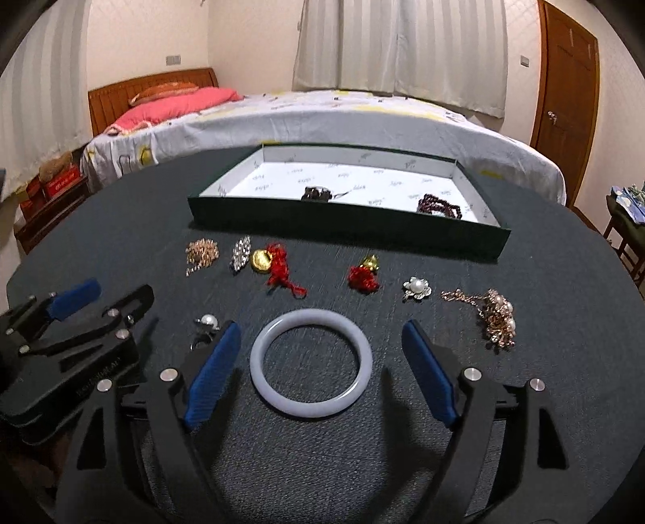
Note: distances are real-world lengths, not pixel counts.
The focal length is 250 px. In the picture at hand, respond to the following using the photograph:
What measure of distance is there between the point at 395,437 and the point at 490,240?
18.4 centimetres

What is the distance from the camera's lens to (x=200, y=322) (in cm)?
14.0

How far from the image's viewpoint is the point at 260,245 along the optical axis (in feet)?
0.72

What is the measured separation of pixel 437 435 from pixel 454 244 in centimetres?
16.1

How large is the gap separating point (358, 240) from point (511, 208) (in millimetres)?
290

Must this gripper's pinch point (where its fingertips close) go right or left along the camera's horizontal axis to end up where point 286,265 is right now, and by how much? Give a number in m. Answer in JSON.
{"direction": "left", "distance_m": 0.028}

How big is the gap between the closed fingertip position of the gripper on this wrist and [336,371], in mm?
27

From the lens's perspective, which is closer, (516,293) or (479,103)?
(516,293)

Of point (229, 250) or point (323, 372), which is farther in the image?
point (229, 250)

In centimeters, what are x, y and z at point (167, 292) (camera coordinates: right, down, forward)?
(-12.5, 2.7, 17.3)

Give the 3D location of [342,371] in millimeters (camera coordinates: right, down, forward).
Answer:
(12, 63, 130)

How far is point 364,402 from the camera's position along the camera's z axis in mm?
114

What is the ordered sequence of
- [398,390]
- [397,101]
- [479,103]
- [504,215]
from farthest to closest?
[479,103], [397,101], [504,215], [398,390]

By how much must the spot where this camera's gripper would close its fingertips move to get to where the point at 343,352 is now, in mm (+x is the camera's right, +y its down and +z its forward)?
(12, 18, 10)

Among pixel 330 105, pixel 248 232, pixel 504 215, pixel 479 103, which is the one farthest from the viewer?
pixel 479 103

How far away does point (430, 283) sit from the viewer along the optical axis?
18.1 cm

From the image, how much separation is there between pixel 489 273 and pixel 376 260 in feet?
0.36

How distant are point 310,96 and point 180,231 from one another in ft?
3.94

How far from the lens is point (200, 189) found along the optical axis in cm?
25.2

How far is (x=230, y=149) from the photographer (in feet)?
1.86

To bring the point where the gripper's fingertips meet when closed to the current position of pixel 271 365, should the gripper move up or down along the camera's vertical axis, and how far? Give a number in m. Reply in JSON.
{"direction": "down", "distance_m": 0.025}

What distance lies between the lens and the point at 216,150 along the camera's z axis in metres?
0.57

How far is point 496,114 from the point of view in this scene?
130.1 cm

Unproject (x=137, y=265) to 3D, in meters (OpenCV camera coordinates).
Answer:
(-0.185, 0.006, 0.199)

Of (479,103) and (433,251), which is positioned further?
(479,103)

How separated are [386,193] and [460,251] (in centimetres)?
12.9

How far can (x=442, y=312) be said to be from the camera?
159mm
